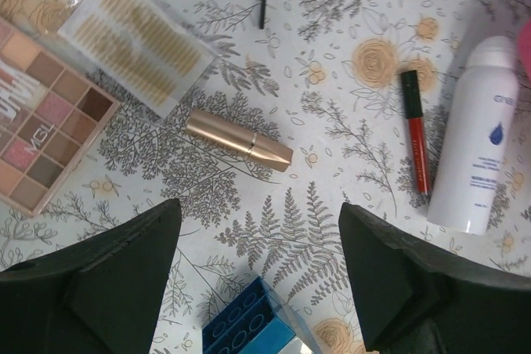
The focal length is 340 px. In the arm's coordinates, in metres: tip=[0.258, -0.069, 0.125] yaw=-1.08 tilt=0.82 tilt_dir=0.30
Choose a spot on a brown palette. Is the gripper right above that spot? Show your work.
Brown palette: at (19, 114)
Where the gripper would land: (229, 182)
Offset right in the image ≈ -0.144 m
Offset up in the image ≈ 0.050 m
Image right, in the arm's axes = (cos(yaw), sin(yaw)) = (cos(-1.08), sin(-1.08)) = (0.471, -0.882)
Image up, in the arm's axes = (-sin(yaw), cos(yaw)) = (0.882, 0.471)
Move = offset right · image right + offset up · image up = -0.144 · (0.471, -0.882) + 0.050 · (0.882, 0.471) = (-0.024, 0.151) m
Goal = tip + move = (0.258, -0.069) + (-0.024, 0.151) = (0.234, 0.082) m
Length of the move = √((-0.024)² + 0.151²) = 0.153 m
Lined up (within 0.02 m)? 0.153 ≥ 0.02, so no
